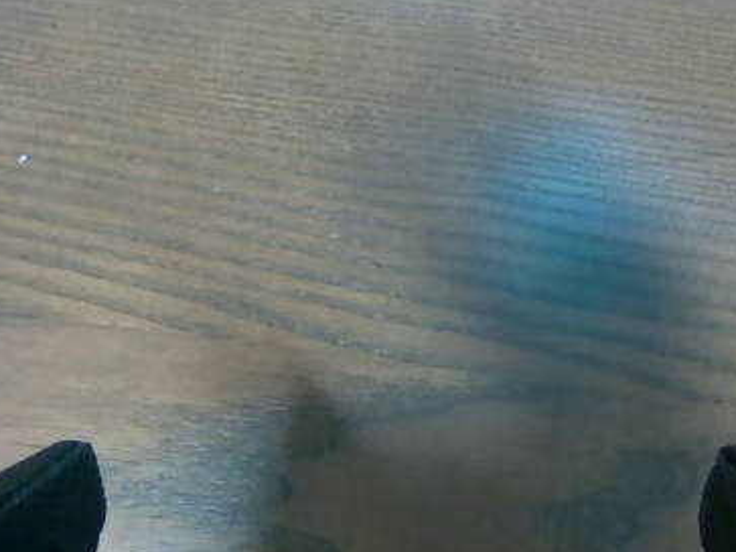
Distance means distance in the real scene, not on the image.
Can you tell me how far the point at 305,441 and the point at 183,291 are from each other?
2.17 inches

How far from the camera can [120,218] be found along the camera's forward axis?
7.81 inches

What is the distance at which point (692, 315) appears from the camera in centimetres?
18.0

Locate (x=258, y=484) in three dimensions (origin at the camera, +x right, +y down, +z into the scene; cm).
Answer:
(-2.7, 5.2, 16.8)

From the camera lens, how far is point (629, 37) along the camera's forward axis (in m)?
0.218

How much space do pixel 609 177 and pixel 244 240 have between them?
112mm

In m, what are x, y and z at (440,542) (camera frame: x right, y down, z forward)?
(0.018, 0.064, 0.161)

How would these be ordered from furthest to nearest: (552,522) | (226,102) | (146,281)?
(226,102) → (146,281) → (552,522)

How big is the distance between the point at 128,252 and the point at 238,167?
0.134 ft

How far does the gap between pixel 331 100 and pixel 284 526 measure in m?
0.128

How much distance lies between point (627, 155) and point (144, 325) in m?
0.152

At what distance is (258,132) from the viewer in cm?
20.8

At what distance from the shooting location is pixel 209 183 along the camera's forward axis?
201mm

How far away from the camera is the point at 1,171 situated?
0.676ft

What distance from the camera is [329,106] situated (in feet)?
0.693

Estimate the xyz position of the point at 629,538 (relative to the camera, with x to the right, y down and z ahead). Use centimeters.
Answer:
(6.3, 6.3, 15.9)

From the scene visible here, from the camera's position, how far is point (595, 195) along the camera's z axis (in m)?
0.195

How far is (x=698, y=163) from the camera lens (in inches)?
7.81

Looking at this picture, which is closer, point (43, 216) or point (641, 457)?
point (641, 457)

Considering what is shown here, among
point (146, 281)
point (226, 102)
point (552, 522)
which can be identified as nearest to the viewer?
point (552, 522)

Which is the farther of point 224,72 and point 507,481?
point 224,72

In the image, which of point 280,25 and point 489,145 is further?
point 280,25
